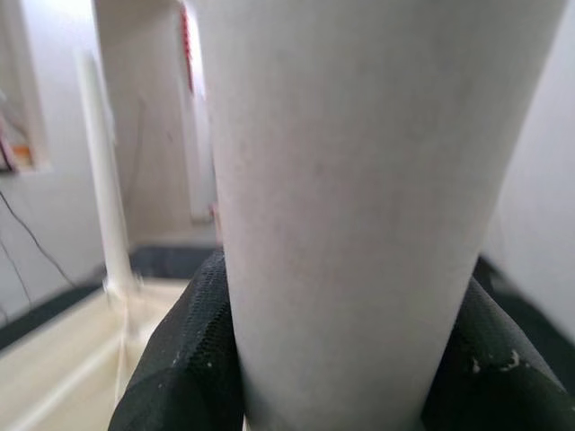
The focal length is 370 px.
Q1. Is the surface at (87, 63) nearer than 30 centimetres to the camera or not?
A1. No.

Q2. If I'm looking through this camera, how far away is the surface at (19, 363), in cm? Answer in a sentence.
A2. The surface at (19, 363) sits about 42.8 centimetres away.

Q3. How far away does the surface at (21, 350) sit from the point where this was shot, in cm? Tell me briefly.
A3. About 44.5 centimetres from the camera.

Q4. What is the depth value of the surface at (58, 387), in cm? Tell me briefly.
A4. 41.6 centimetres.

